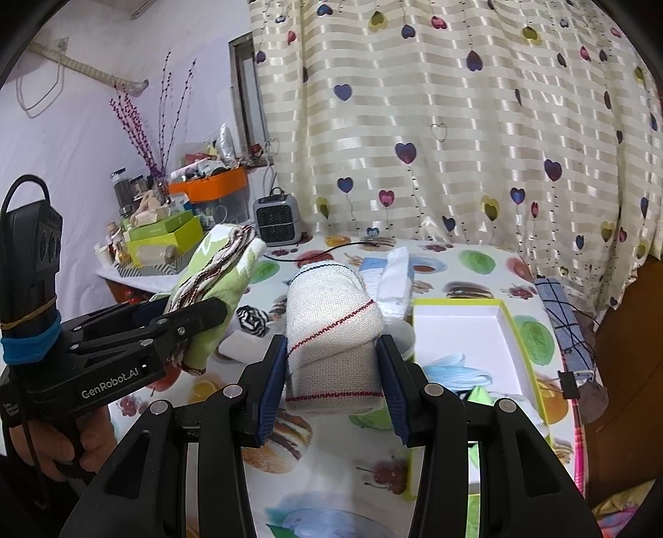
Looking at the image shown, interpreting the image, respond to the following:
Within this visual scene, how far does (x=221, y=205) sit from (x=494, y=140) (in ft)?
2.88

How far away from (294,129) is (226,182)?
0.30 m

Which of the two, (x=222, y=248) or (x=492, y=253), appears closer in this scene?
(x=222, y=248)

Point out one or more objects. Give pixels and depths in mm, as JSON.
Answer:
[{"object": "tablecloth", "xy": [475, 265], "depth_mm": 482}, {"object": "tissue pack", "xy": [394, 273], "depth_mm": 347}, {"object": "white rolled towel", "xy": [332, 331], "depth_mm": 107}, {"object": "orange tray", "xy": [211, 186], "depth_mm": 727}]

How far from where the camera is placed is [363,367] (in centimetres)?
10.4

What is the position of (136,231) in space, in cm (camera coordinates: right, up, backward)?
(-63.9, 15.2, -65.8)

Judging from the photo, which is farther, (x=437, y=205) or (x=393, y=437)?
(x=437, y=205)

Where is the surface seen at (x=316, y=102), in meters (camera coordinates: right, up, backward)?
(-0.038, 0.488, -0.590)

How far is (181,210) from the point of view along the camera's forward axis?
0.76m

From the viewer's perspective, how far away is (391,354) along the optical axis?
99 mm

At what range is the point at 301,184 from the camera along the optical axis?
2.386 feet

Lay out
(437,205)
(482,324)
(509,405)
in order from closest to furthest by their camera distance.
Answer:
(509,405) → (482,324) → (437,205)

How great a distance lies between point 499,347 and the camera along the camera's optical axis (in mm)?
298

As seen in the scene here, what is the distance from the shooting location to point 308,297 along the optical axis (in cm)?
11.9

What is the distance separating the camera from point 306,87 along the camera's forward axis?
0.56m

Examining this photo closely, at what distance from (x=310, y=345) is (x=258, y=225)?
58.9 centimetres

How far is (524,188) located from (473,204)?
16.8 centimetres

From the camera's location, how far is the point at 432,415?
6.7 centimetres
